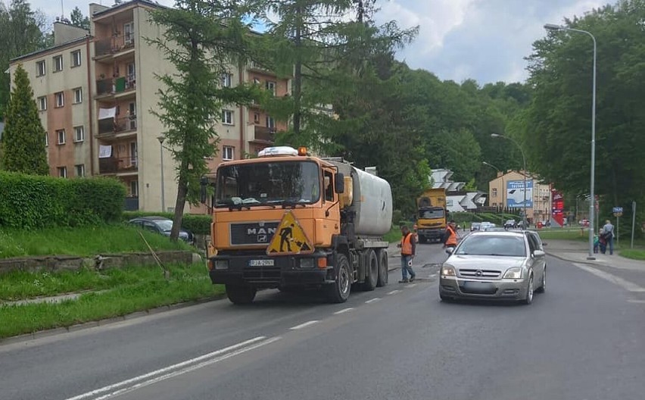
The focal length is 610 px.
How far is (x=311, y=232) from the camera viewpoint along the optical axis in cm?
1217

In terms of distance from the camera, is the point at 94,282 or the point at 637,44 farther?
the point at 637,44

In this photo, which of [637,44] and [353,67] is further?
[637,44]

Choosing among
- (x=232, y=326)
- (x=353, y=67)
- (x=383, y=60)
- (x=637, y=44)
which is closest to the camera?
(x=232, y=326)

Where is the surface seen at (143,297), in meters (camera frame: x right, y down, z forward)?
(-3.87, 2.10, 13.21)

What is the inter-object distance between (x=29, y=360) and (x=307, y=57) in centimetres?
1758

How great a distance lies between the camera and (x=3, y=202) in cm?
1558

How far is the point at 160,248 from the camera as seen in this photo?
62.2ft

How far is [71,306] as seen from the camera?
38.4ft

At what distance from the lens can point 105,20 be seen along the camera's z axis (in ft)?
136

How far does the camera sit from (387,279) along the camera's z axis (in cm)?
1905

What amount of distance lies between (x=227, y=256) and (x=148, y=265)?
5.84 meters

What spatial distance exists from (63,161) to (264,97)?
94.1 ft

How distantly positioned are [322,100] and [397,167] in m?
19.1

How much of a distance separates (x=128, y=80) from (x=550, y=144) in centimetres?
3012

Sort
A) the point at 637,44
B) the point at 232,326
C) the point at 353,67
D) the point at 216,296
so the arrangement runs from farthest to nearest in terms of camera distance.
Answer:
the point at 637,44
the point at 353,67
the point at 216,296
the point at 232,326

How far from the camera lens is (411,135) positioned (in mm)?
46844

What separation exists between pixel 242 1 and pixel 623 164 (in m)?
33.2

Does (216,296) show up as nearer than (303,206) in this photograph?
No

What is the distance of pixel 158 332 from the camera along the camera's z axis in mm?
10055

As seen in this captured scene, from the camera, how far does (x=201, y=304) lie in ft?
46.0

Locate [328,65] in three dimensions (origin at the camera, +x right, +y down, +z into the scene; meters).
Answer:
(0.27, -5.54, 25.19)

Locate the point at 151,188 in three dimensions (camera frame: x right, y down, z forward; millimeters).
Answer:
(-11117, -761, 39594)
